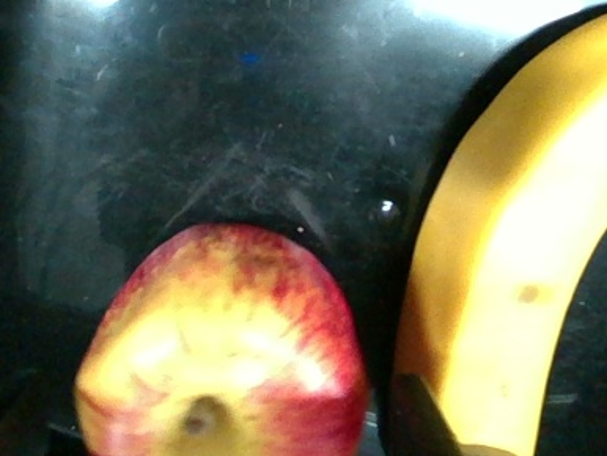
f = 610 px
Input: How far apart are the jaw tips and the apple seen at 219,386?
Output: Something like 3.8 centimetres.
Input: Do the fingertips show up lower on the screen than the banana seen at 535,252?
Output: Yes.
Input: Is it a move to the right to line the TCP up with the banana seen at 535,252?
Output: Yes
